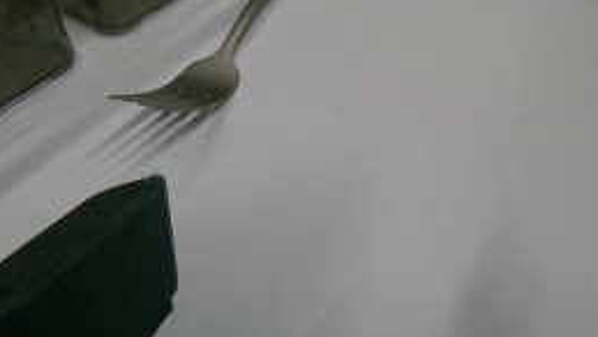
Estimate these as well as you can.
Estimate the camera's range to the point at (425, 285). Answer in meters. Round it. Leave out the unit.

0.15

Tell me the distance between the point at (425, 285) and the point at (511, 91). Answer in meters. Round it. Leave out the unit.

0.10

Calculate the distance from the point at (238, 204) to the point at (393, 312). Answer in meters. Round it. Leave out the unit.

0.06

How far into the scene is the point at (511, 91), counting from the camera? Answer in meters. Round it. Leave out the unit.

0.20

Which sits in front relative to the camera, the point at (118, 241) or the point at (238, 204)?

point at (118, 241)

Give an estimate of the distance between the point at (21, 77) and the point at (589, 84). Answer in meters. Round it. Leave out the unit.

0.23

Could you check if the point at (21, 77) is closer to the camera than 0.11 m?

Nope.

